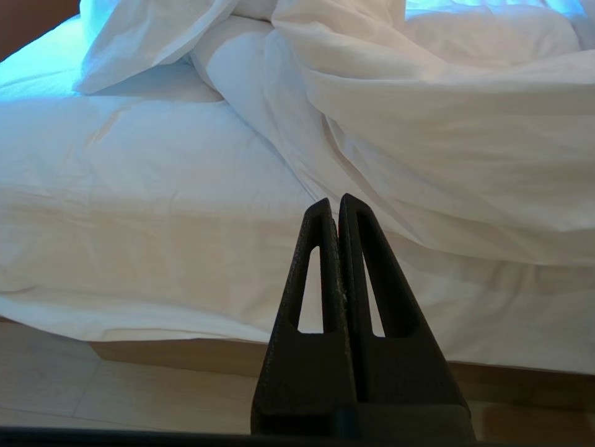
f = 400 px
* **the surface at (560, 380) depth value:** 27.5 inches
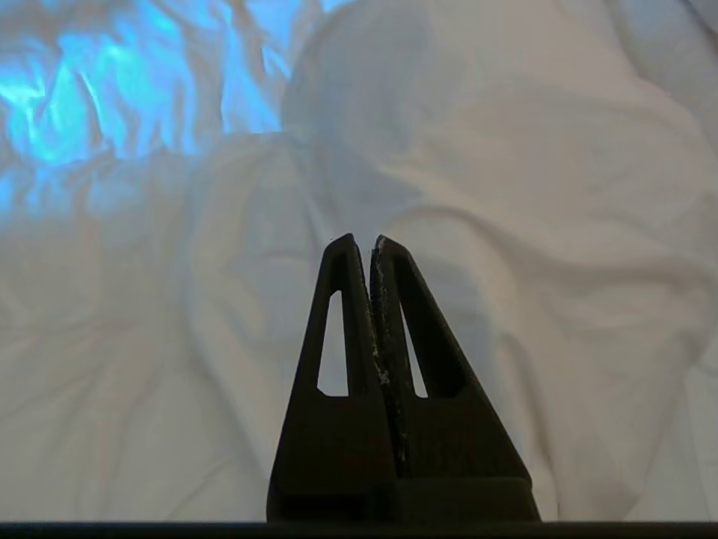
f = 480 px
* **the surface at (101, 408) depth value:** 17.6 inches
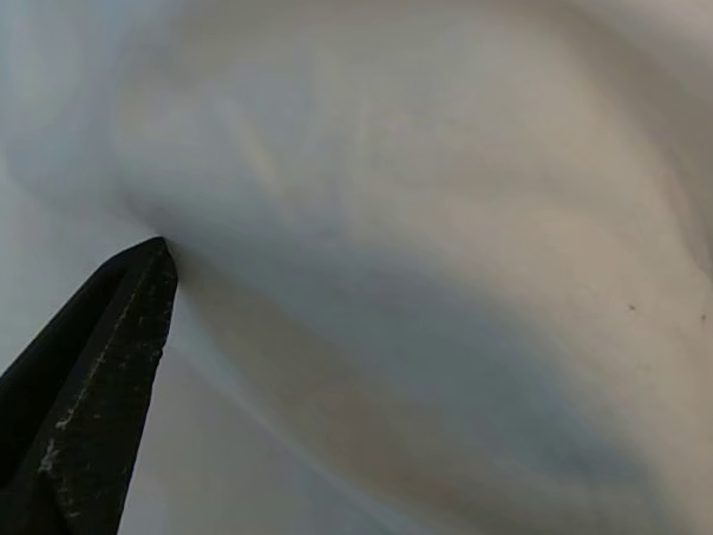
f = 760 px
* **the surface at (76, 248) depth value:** 8.1 inches
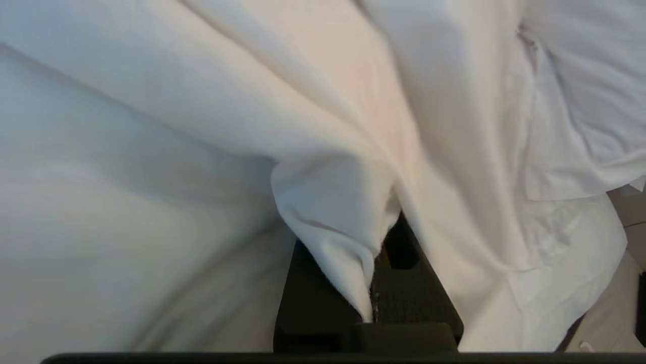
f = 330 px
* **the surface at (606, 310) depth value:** 21.0 inches
